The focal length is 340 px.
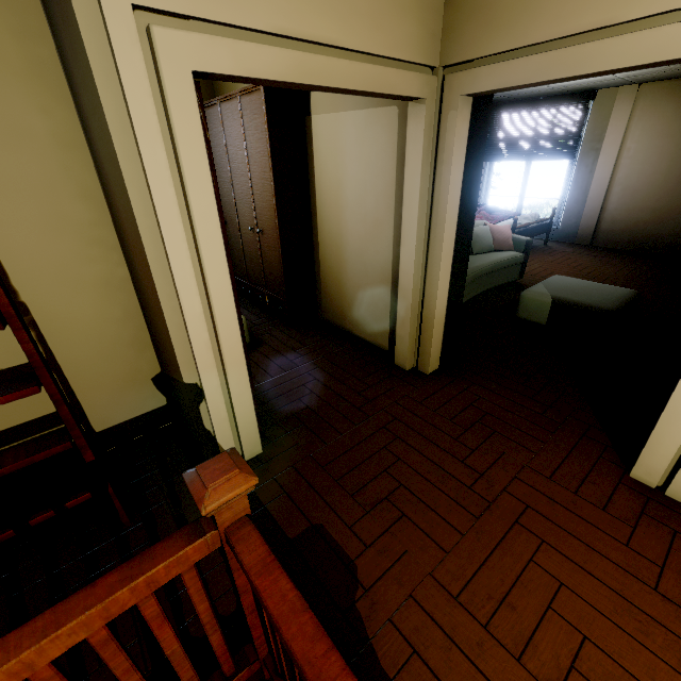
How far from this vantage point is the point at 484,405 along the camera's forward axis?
8.95 ft

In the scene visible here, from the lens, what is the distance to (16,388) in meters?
1.47

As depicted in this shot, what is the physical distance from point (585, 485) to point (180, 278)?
8.40ft

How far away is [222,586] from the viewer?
162 cm

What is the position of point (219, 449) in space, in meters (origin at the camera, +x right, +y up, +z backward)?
(-0.75, -0.68, -2.12)

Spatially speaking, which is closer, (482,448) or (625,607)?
(625,607)

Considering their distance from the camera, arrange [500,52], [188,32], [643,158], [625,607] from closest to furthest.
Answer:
[188,32]
[625,607]
[500,52]
[643,158]

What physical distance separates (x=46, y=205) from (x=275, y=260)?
2274 mm

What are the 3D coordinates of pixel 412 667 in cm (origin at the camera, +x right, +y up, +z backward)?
(28, -129, -134)

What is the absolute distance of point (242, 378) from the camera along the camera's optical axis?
6.71 feet

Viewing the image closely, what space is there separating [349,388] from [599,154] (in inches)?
294

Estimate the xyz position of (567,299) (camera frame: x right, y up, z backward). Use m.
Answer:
(2.43, 0.44, -3.65)

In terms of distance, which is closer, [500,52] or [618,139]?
[500,52]

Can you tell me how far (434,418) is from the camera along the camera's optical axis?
2611 millimetres

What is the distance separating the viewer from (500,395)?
2840 millimetres

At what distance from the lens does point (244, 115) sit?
3430 mm

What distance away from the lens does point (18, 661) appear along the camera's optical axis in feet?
2.19

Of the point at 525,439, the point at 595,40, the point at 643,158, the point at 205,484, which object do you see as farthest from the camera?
the point at 643,158

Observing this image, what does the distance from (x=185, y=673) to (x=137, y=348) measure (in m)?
1.83

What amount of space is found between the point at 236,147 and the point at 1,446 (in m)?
3.36

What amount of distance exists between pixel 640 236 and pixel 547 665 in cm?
801

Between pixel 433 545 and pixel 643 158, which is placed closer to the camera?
pixel 433 545

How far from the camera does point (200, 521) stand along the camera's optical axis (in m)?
0.91
